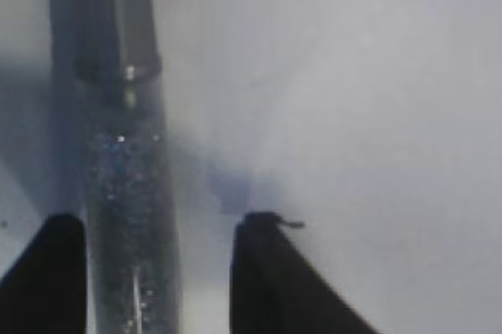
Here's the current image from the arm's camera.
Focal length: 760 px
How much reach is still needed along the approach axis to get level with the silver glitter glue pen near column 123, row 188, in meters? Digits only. 0.006
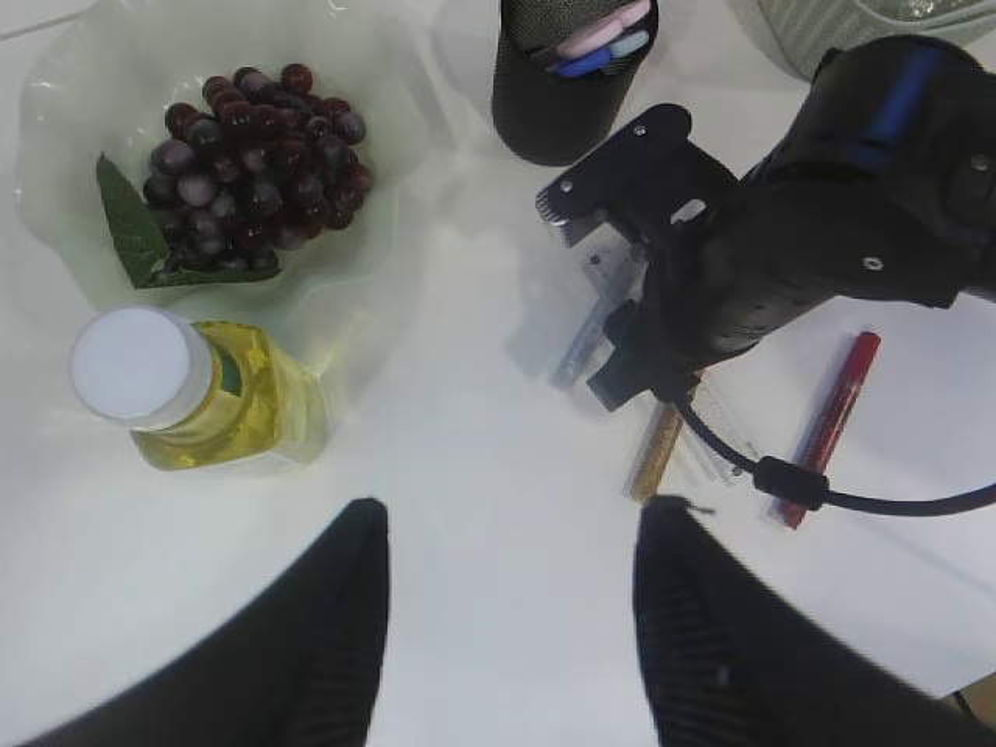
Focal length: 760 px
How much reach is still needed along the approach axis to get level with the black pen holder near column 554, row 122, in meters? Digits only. 0.354
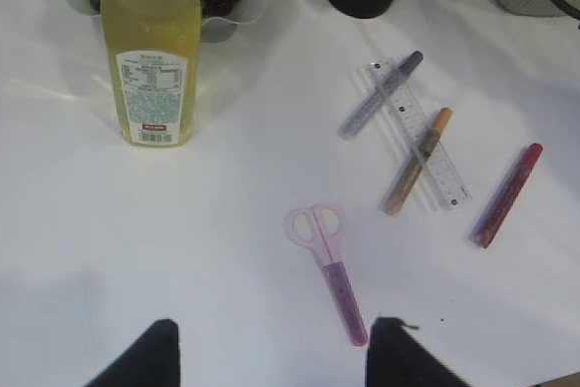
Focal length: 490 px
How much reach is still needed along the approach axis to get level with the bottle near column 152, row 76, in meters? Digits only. 0.236
